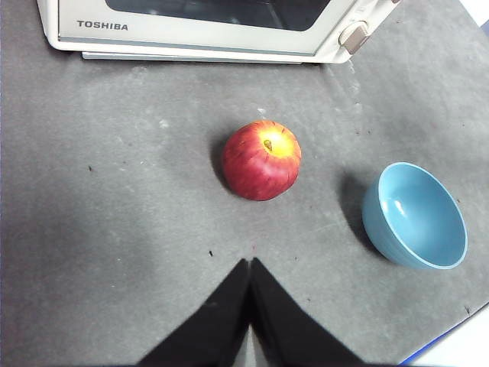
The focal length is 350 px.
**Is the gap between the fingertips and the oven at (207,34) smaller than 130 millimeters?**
No

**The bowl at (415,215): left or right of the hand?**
Right

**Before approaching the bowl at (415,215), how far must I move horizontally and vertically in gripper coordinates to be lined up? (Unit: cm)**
20.0 centimeters right, then 11.4 centimeters down

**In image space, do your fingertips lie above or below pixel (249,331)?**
Above

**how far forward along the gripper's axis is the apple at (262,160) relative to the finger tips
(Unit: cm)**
18.3 centimeters

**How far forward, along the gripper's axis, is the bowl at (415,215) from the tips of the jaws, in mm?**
280 millimeters

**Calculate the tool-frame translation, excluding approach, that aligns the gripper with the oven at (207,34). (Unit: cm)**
4.4 centimeters left, then 9.0 centimeters up

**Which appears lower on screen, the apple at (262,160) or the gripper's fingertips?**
The gripper's fingertips

